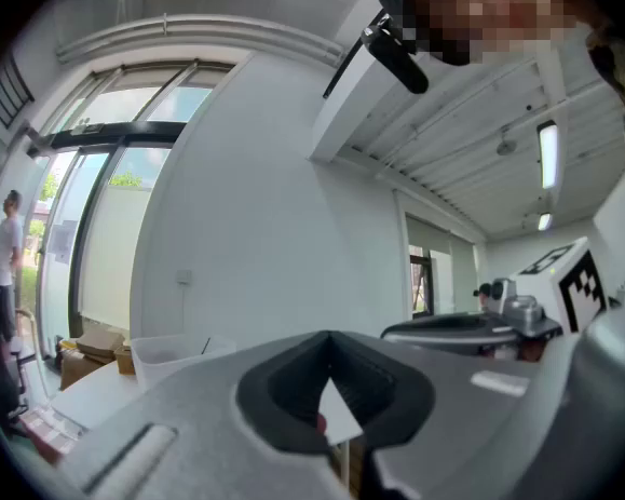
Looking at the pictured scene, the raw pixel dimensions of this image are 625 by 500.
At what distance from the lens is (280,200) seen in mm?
1220

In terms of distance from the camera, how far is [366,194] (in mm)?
1579

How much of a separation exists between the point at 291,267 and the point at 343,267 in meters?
0.435

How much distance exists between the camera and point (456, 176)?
155.8 cm

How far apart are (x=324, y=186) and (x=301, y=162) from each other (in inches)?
11.71

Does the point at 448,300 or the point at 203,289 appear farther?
the point at 448,300

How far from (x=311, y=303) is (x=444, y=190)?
240.7cm

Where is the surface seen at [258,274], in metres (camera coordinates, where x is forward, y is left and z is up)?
(1.063, 0.364, -0.166)

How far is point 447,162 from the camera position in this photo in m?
1.390

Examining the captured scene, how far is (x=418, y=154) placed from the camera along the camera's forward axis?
1.416 metres

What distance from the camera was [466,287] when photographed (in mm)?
2717

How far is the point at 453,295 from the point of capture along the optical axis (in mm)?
2462

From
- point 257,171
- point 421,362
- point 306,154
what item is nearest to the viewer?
point 421,362

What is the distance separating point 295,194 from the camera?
50.27 inches

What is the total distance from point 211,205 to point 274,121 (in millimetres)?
1053

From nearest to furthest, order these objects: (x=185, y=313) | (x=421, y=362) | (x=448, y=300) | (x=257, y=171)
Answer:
(x=421, y=362), (x=185, y=313), (x=257, y=171), (x=448, y=300)

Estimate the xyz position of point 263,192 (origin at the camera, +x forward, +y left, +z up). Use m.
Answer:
(1.183, 0.370, 0.436)

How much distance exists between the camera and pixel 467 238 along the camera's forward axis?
2.752 m

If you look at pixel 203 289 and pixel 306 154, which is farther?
pixel 306 154

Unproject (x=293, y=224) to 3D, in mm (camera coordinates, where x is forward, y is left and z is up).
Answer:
(1222, 147, 197)

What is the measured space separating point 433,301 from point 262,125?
3.102m

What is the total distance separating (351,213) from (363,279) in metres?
0.608
